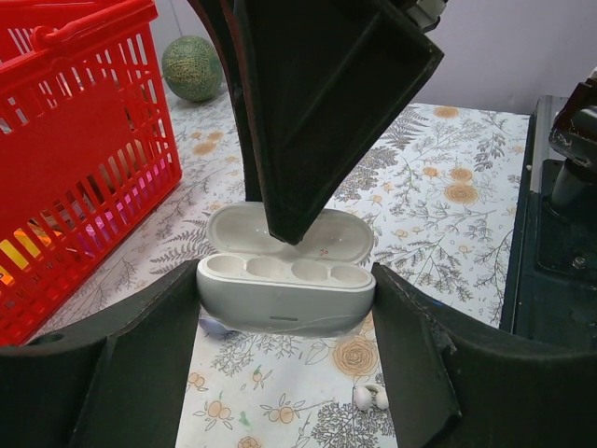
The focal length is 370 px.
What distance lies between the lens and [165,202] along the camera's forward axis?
0.523 meters

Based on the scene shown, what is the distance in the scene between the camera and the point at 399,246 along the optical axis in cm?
41.0

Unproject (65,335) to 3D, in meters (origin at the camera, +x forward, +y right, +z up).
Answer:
(0.077, -0.048, -0.023)

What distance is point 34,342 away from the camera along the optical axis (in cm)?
7.2

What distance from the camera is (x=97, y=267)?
44.3 cm

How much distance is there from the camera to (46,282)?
37.7cm

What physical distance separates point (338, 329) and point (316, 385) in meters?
0.203

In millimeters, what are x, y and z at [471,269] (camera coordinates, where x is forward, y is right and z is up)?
(376, 186, -43)

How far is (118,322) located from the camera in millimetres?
86

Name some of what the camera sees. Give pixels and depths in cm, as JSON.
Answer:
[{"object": "pale whitish earbud", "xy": [370, 398], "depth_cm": 28.5}, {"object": "case", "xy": [280, 301], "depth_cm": 12.7}]

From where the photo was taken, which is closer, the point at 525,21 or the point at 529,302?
the point at 529,302

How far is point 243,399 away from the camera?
308 mm

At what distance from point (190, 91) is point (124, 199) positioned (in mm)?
351

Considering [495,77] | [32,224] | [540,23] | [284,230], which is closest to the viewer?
[284,230]

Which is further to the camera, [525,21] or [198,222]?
[525,21]

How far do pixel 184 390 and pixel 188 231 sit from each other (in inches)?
14.30

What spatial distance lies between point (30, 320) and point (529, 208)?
563 mm

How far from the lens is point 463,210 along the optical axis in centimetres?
44.0
